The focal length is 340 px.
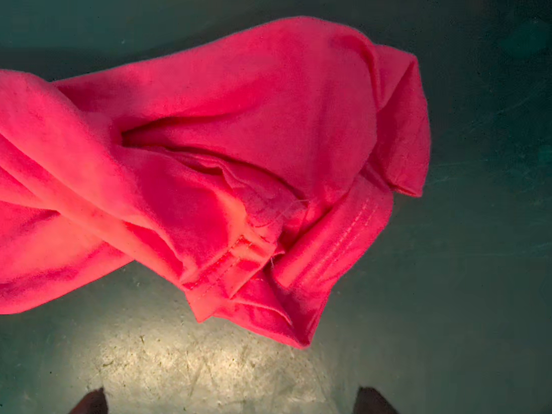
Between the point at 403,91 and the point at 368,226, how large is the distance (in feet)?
0.191

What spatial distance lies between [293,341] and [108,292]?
0.120 m

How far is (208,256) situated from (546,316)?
0.180 meters

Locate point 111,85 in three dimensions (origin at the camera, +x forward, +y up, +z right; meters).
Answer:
(0.162, 0.057, -0.083)

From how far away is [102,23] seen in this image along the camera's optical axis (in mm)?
189

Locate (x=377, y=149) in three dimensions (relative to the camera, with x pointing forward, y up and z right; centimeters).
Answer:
(17.1, 2.5, 4.6)

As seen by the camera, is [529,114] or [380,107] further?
[529,114]

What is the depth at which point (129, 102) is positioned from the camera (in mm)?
160

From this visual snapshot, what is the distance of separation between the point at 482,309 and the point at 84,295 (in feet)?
0.769

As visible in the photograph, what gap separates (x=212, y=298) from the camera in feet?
0.533

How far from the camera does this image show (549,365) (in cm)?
20.2

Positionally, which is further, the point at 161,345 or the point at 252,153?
the point at 161,345

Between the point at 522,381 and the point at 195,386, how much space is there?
184 millimetres

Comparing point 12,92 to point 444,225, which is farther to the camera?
point 444,225

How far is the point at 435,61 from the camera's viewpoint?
0.628ft

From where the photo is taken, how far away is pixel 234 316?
170mm

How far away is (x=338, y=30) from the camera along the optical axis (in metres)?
0.154

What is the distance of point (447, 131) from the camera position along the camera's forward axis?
0.637 feet

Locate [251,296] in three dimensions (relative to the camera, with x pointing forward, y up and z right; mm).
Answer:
(164, -41, -13)

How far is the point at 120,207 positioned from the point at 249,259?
0.063 m

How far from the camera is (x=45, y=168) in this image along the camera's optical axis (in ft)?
0.464
